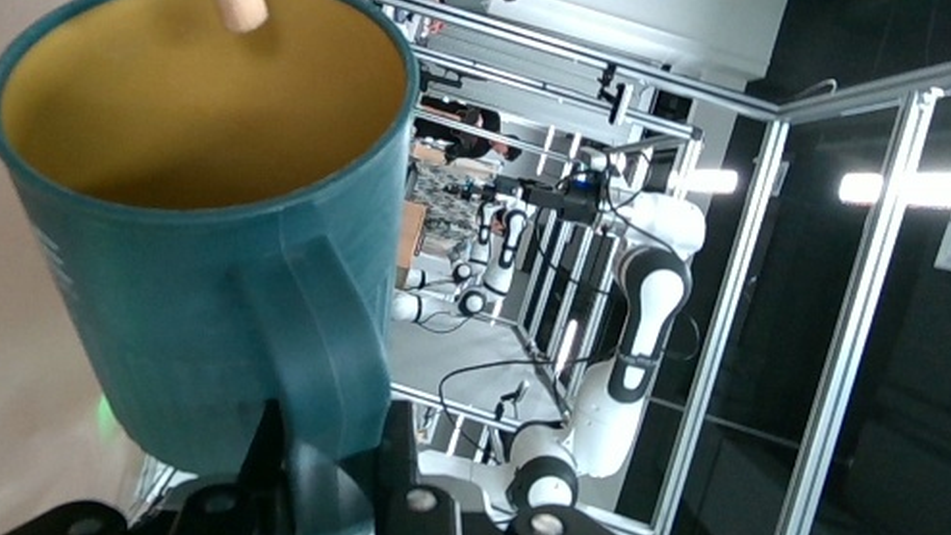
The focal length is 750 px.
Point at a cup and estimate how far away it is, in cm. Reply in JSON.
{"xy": [210, 172], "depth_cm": 19.2}
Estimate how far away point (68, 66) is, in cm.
15.4
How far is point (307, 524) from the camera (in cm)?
13.7
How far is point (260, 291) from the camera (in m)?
0.121
